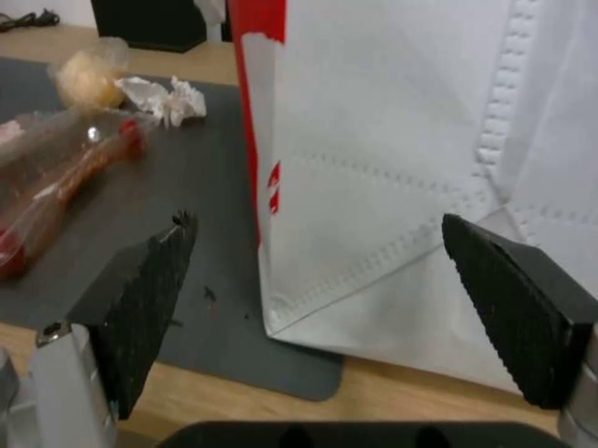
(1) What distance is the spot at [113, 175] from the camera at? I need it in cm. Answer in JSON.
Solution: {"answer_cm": 30.6}
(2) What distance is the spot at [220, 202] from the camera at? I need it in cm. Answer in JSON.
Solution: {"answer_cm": 28.5}
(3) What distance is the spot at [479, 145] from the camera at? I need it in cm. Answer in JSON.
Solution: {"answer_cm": 12.1}
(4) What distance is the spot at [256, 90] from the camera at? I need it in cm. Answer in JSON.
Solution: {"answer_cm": 15.4}
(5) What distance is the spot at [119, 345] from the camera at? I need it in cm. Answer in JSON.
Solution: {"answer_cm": 7.3}
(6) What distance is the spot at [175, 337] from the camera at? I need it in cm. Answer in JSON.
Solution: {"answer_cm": 19.2}
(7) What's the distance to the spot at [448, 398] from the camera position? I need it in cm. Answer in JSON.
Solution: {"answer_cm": 17.9}
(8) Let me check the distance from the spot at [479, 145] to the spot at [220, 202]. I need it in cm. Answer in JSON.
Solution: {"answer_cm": 22.0}
